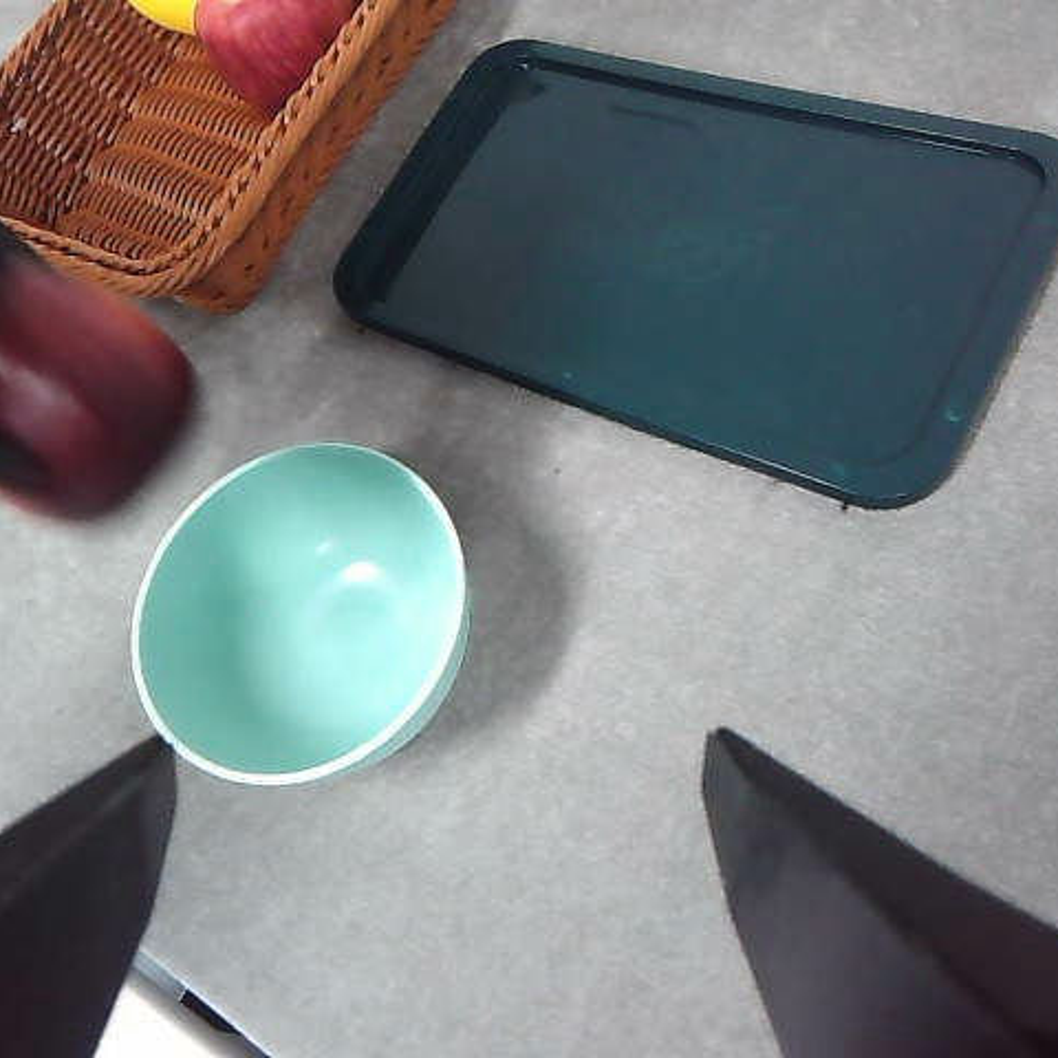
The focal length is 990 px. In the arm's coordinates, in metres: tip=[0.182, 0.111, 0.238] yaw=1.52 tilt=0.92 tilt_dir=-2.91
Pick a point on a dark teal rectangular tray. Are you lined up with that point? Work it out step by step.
Dark teal rectangular tray: at (719, 265)
Where the gripper would land if lowered vertically: (678, 950)
Error right in the picture ~ 0.044 m
Error up in the picture ~ 0.248 m
Picture right, in the arm's axes = (cos(yaw), sin(yaw)) = (cos(1.52), sin(1.52)) = (0.051, 0.999)
Picture up, in the arm's axes = (-sin(yaw), cos(yaw)) = (-0.999, 0.051)
Move = error right * picture right + error up * picture up = 0.044 * (0.051, 0.999) + 0.248 * (-0.999, 0.051) = (-0.246, 0.057) m
Goal = tip + move = (0.182, 0.111) + (-0.246, 0.057) = (-0.064, 0.168) m
Distance to move = sqrt((-0.246)**2 + 0.057**2) = 0.253 m
Lined up (within 0.02 m)? 0.253 >= 0.02, so no
